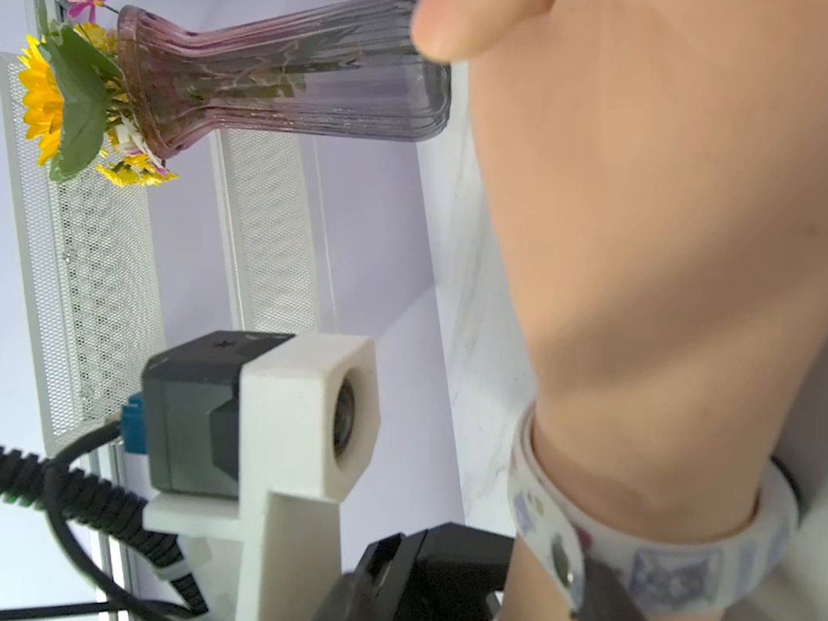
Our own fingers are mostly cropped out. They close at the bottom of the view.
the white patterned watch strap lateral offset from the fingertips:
3.5cm right
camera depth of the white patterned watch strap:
8.9cm
